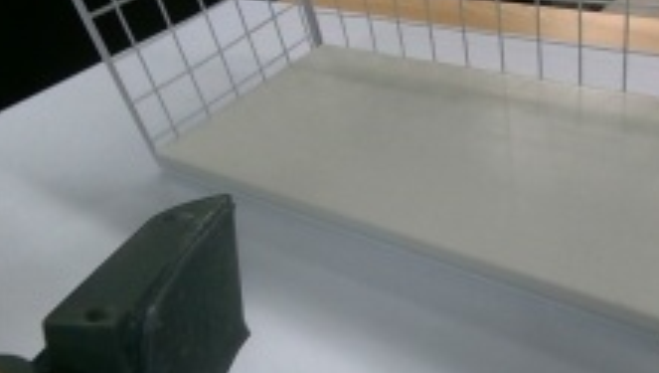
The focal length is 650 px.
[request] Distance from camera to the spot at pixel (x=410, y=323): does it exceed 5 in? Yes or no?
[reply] Yes.
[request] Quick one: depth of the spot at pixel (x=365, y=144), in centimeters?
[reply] It's about 35.8 cm away.
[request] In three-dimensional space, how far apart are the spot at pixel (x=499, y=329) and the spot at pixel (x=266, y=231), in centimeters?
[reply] It comes to 14.0 cm.
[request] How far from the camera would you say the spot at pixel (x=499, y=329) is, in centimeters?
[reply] Maybe 24.9 cm.
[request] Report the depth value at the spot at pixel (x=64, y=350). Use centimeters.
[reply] Approximately 6.9 cm.
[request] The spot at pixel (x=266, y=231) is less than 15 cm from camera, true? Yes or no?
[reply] No.
